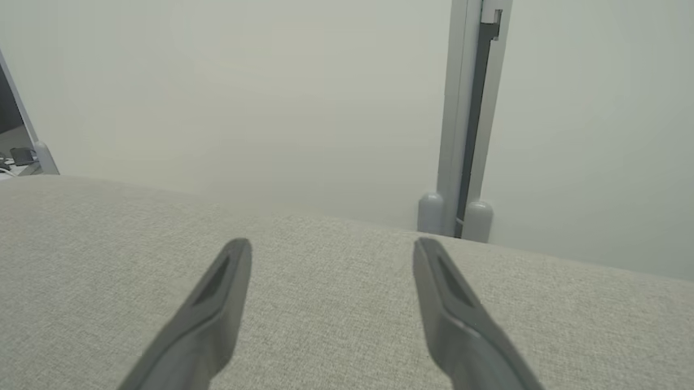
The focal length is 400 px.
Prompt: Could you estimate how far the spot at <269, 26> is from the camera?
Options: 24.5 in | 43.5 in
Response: 24.5 in

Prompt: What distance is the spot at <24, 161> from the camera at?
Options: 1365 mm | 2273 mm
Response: 1365 mm

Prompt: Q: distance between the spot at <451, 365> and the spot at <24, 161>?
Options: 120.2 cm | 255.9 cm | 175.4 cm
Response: 175.4 cm

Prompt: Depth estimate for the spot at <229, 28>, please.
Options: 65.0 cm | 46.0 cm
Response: 65.0 cm

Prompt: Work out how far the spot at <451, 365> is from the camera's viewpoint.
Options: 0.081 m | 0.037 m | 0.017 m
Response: 0.081 m

